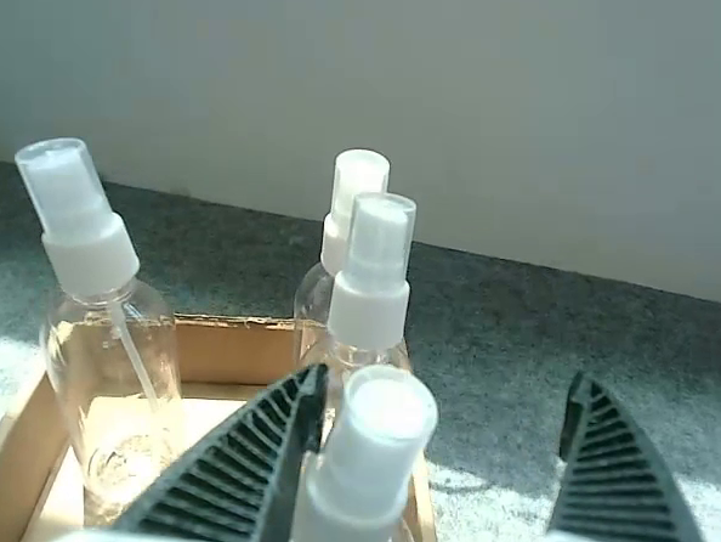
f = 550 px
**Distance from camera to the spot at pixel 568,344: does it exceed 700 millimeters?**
no

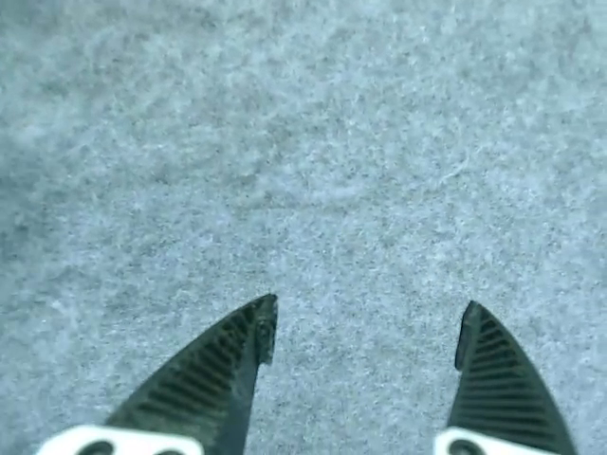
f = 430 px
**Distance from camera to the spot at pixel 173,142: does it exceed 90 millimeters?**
yes

